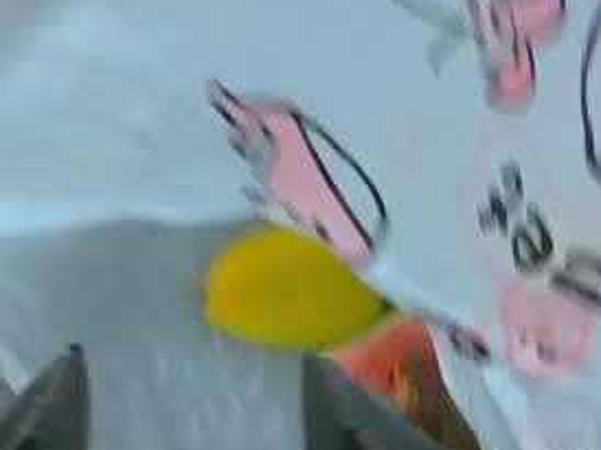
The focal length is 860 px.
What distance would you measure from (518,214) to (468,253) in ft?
0.09

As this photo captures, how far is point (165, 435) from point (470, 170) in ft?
0.72

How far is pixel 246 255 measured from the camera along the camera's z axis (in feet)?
1.38

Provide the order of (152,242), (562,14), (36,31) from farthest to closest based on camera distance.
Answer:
(152,242)
(562,14)
(36,31)

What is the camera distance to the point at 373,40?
0.29 meters

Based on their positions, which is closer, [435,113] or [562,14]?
[435,113]

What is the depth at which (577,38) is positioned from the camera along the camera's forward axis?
0.34 m

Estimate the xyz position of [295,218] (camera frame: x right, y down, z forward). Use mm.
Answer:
(-2, -2, 267)

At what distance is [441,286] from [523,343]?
39 millimetres

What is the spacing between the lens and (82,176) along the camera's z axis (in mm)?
256

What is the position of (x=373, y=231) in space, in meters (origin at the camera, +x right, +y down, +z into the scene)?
(0.022, 0.002, 0.271)

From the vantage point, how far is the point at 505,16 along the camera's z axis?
1.045 feet

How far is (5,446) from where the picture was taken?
98mm

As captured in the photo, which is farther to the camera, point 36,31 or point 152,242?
point 152,242

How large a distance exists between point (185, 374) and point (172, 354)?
1.2 centimetres

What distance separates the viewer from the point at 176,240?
0.44 m

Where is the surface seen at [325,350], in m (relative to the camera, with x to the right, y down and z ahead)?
(0.012, 0.065, 0.443)

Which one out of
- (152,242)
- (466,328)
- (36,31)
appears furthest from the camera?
(152,242)

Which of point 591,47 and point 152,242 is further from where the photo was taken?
point 152,242

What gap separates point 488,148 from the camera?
299 mm

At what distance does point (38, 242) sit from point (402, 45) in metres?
0.21

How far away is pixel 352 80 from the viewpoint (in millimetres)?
278

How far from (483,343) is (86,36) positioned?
16.2 centimetres
